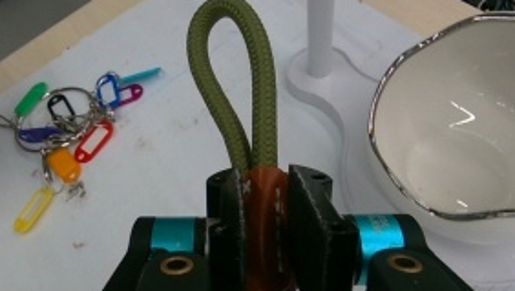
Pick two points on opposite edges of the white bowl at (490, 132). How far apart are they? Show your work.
True size ≈ 13.2 cm
Edge pixels: (490, 15), (490, 242)
Size in pixels = 242 - 15 = 227 px
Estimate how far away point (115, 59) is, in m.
0.43
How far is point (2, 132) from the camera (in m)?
0.42
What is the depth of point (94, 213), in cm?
34.8
